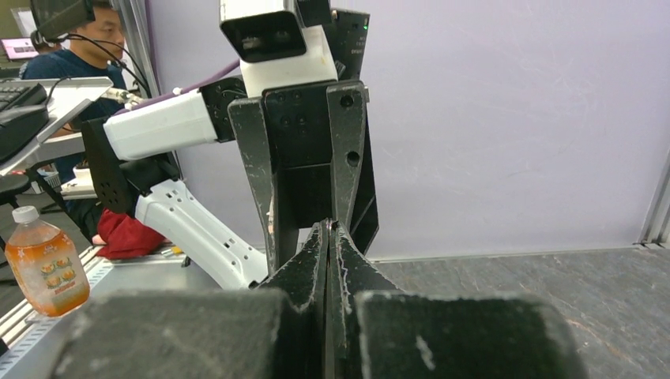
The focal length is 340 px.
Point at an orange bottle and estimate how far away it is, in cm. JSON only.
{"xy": [40, 252], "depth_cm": 55.9}
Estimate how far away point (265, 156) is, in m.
0.202
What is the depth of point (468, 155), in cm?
68.8
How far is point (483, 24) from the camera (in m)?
0.591
